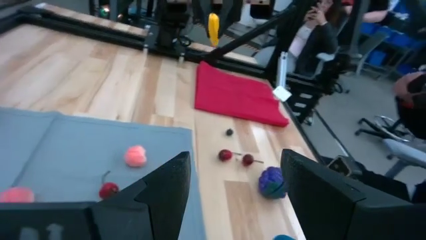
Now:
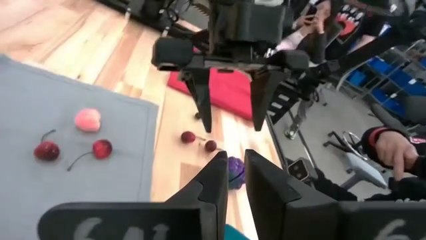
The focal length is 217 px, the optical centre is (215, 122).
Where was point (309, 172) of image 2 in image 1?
[351, 169]
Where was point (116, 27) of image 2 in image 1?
[138, 64]
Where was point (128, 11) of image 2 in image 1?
[145, 47]
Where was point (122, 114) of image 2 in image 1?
[161, 144]
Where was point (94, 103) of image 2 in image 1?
[136, 138]
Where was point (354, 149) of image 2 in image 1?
[390, 132]
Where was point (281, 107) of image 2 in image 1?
[305, 105]
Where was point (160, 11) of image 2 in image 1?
[173, 40]
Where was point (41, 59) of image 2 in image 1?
[85, 108]
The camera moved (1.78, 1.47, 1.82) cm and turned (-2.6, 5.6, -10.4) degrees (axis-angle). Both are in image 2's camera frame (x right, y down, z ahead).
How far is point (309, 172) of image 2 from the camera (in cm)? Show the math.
In image 1: (351, 169)
Lens distortion: small
With the camera's turn undone = (351, 169) rotated by (2.6, -5.6, 10.4) degrees = (313, 177)
Parallax in y = 177 - 172 = 5 px, too small to triangulate
Depth by eye: about 41.1 cm
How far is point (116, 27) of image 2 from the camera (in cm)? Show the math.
In image 1: (138, 64)
Lens distortion: small
With the camera's turn undone = (138, 64) rotated by (2.6, -5.6, 10.4) degrees = (125, 35)
Parallax in x = 125 - 116 = 9 px, too small to triangulate
Depth by eye: about 53.0 cm
